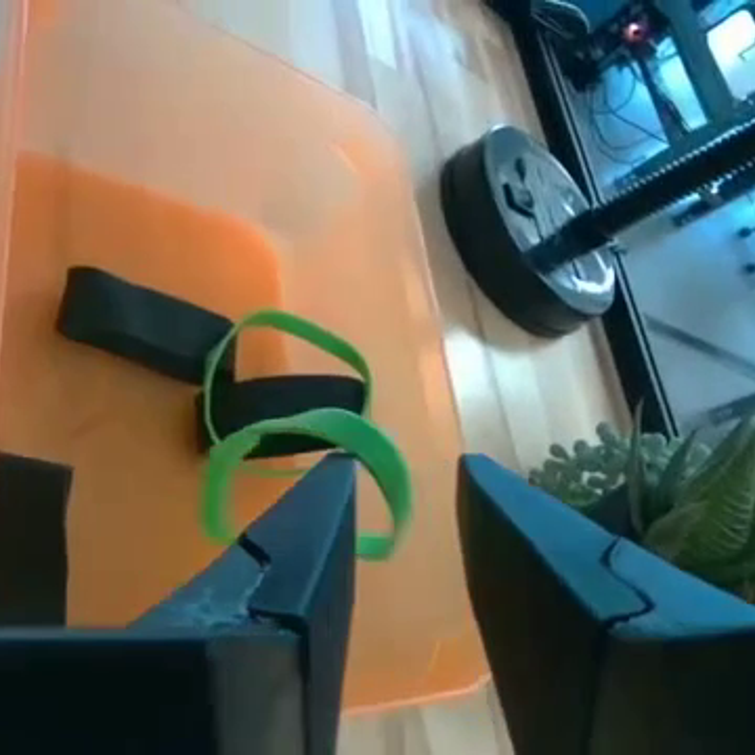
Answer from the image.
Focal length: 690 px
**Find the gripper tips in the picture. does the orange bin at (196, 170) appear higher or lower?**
Higher

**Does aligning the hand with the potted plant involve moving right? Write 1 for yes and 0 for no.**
1

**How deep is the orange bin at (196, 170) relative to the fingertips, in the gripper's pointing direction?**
Around 16.0 cm

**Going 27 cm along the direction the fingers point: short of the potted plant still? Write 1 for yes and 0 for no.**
0

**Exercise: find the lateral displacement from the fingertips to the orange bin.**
Left 6.9 cm

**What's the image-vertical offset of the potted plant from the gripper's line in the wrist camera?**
Down 6.9 cm

